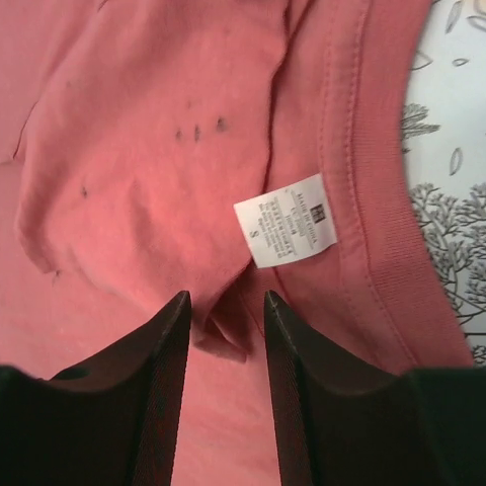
Say the depth of the white label. Give it in inches. Leave out the unit. -> 5.3
The white label sits on which side of the fingers, left or right? -> right
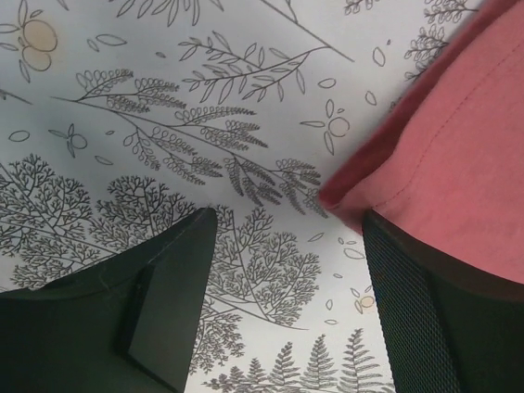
Say the depth of the rose-red cloth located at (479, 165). Give it in inches. Leave out the unit. -> 5.9
The rose-red cloth sits on which side of the fingers, left or right? -> right
